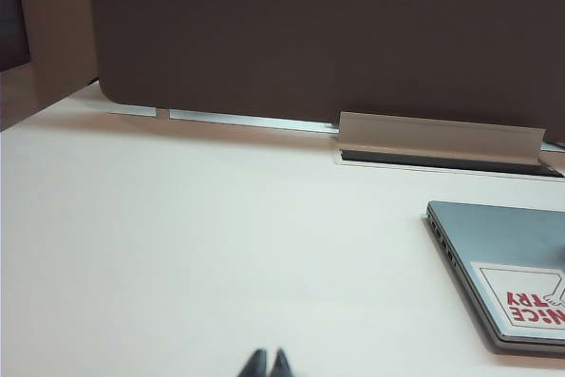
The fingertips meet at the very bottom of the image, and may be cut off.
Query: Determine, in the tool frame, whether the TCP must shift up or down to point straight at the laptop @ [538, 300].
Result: down
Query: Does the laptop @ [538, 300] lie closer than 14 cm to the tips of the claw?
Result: nope
